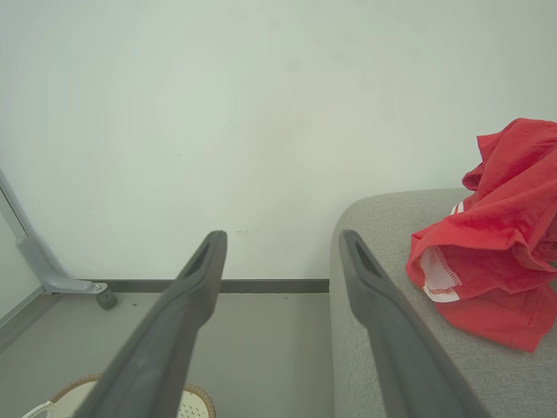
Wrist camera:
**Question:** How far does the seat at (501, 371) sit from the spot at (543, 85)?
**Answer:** Approx. 55.1 cm

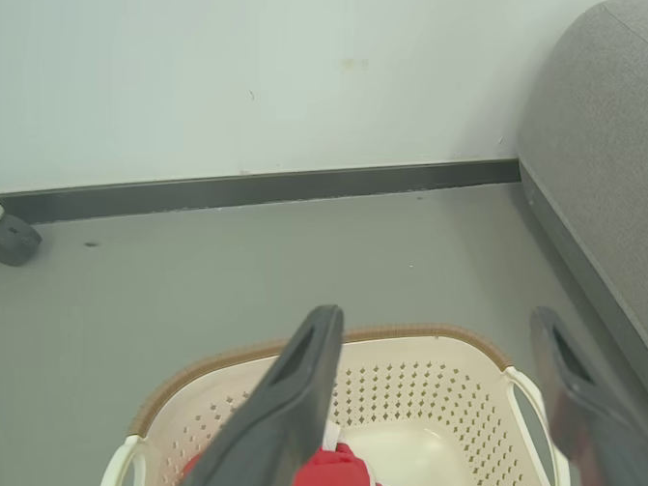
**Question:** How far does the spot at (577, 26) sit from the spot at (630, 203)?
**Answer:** Approx. 24.4 cm

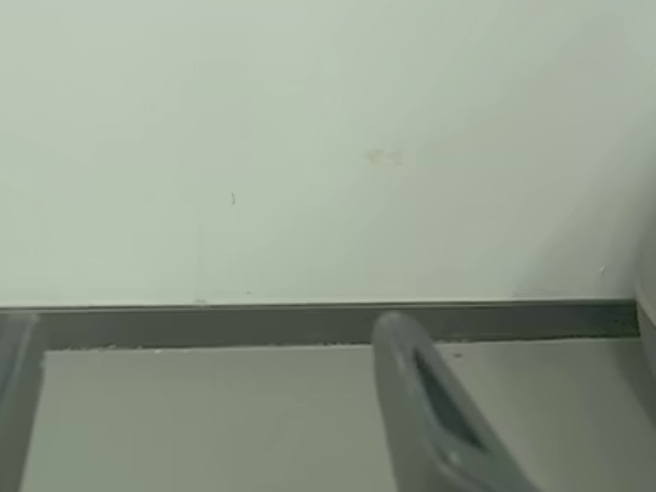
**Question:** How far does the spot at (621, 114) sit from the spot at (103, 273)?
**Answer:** Approx. 46.9 cm

